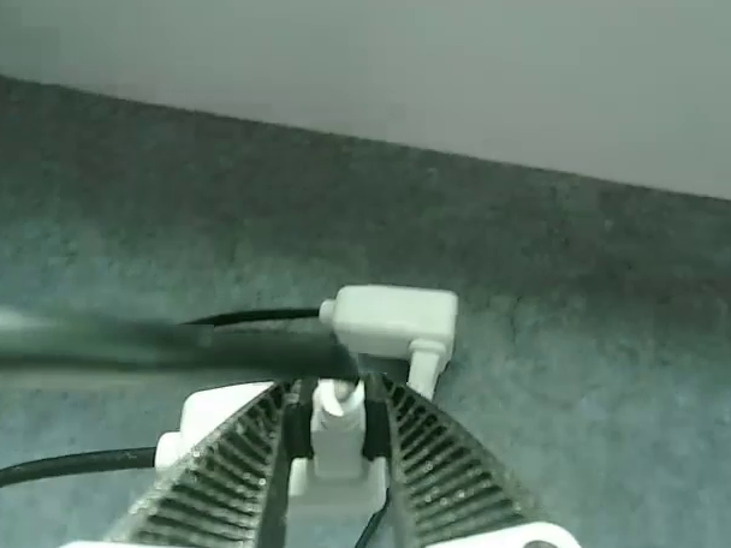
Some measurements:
the point at column 600, row 224 or the point at column 237, row 141 farther away: The point at column 237, row 141.
depth order the point at column 718, row 35 vs the point at column 147, row 49 - farther: The point at column 147, row 49.
larger camera distance the point at column 598, row 78 or the point at column 66, row 510: The point at column 598, row 78.
the point at column 167, row 48 minus the white socket seen at column 392, row 316 depth: 0.113 m.
straight-line distance the point at column 237, row 141 to the white socket seen at column 392, row 316: 0.168 m.
est. distance the point at column 167, row 48 to the point at column 598, row 78: 0.246 m.
